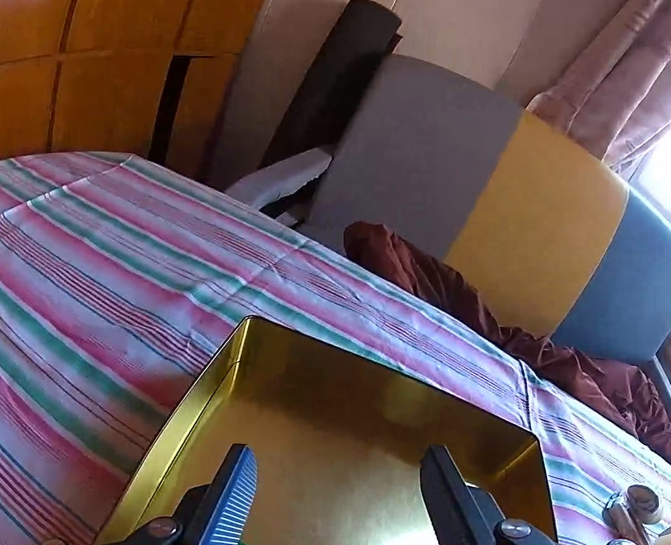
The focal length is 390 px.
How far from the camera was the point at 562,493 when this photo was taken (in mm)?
312

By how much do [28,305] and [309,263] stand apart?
0.324 meters

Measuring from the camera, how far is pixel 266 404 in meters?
0.286

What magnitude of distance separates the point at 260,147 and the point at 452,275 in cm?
93.4

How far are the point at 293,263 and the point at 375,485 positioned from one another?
284mm

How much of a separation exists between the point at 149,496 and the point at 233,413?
95 millimetres

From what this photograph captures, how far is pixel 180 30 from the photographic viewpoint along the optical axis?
0.825 m

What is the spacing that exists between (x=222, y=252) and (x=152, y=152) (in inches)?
31.29

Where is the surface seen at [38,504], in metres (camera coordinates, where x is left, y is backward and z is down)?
(0.184, -0.153, 0.128)

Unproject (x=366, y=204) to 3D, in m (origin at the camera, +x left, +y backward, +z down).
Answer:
(-0.079, -0.999, -0.177)

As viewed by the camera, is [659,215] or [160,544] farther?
[659,215]

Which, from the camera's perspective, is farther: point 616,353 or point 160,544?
point 616,353

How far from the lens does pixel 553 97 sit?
0.945m

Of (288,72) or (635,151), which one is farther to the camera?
(288,72)

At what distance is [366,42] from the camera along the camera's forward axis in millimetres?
969

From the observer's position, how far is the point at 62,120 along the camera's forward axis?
0.635 meters

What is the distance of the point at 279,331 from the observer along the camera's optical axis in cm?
29.7

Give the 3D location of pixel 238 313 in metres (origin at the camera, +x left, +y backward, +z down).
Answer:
(0.093, -0.364, 0.038)

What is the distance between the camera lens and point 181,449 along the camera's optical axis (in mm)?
226

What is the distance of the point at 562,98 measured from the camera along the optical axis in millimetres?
927

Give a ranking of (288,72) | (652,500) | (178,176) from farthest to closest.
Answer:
(288,72)
(178,176)
(652,500)

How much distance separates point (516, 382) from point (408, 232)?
0.597m

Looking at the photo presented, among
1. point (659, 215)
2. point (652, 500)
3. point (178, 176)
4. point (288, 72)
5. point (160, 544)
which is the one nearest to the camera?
point (160, 544)
